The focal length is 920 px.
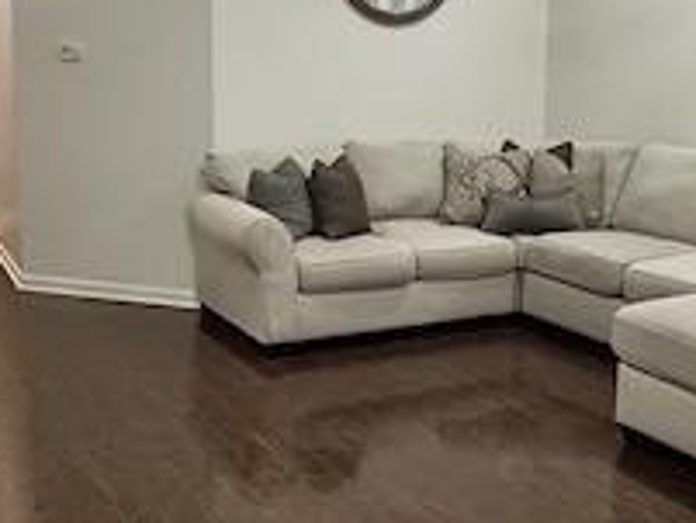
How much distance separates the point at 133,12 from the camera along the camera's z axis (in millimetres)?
4888

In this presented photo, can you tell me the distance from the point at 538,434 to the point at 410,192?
6.36ft

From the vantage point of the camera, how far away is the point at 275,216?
4.44 meters

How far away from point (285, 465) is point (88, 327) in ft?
6.26

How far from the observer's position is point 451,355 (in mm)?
4364

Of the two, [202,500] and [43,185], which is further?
[43,185]

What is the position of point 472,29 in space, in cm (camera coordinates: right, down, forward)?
(74, -143, 560)

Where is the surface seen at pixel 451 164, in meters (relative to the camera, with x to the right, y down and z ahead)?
(0.55, -0.55, 5.09)

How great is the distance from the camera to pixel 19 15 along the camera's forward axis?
197 inches

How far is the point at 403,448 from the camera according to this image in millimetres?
3315

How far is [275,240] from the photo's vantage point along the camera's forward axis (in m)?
4.14

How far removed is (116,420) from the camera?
3473 mm

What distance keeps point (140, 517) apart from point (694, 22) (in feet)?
12.7

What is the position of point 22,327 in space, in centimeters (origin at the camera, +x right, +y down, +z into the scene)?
(-167, 32, 463)

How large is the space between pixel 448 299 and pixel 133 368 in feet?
5.13

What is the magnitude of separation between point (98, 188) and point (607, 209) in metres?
2.81

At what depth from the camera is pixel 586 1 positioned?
18.3ft

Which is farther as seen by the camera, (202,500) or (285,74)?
(285,74)

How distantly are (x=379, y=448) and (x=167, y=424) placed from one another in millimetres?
794

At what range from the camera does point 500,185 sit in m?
4.98
